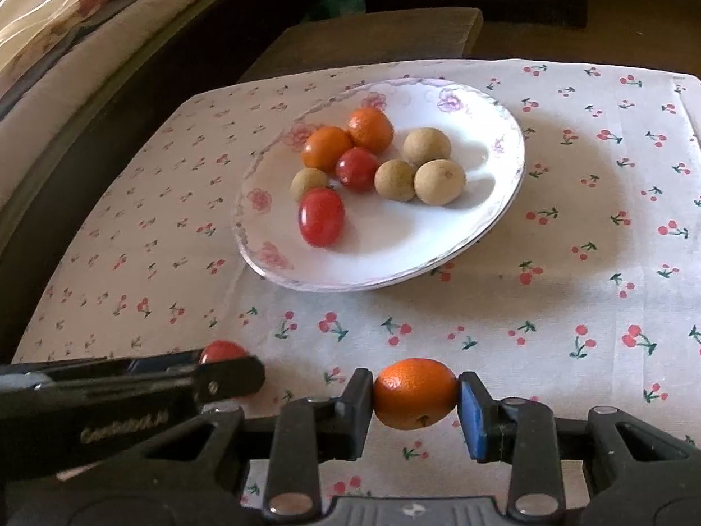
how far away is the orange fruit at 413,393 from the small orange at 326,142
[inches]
about 8in
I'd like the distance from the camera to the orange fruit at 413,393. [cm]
about 13cm
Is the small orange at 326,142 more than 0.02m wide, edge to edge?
yep
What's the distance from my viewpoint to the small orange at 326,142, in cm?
about 27cm
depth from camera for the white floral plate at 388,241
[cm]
about 25cm
